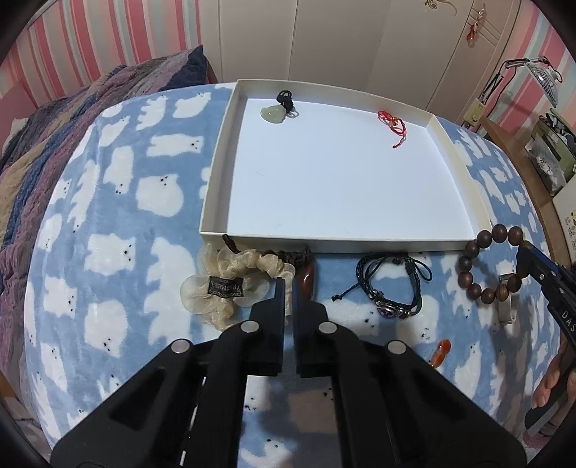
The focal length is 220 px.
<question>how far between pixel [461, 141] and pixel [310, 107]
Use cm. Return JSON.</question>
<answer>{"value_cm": 33.1}</answer>
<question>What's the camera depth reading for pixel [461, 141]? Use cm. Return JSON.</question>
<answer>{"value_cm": 33.0}</answer>
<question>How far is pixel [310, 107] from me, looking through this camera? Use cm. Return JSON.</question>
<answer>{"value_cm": 28.9}</answer>
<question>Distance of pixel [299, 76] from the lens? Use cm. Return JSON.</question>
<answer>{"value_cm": 88.1}</answer>
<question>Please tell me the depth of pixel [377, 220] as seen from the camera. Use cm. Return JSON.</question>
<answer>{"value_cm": 21.7}</answer>
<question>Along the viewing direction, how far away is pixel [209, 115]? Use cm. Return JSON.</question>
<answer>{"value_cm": 25.9}</answer>
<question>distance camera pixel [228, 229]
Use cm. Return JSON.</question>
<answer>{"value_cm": 19.4}</answer>
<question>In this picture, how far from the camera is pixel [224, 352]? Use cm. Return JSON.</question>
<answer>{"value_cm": 6.0}</answer>
